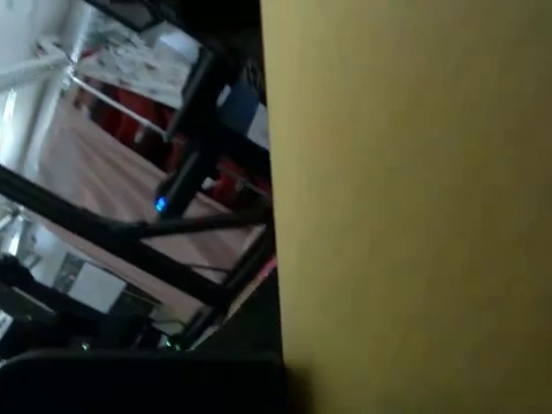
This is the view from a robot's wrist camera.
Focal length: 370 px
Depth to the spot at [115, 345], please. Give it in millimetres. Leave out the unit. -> 742
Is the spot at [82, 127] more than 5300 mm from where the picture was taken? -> No
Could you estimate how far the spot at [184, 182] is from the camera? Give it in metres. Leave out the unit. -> 0.993
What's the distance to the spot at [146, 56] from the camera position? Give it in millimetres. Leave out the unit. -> 2538
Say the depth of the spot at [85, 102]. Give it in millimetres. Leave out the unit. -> 2268
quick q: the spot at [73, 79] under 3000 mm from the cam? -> Yes
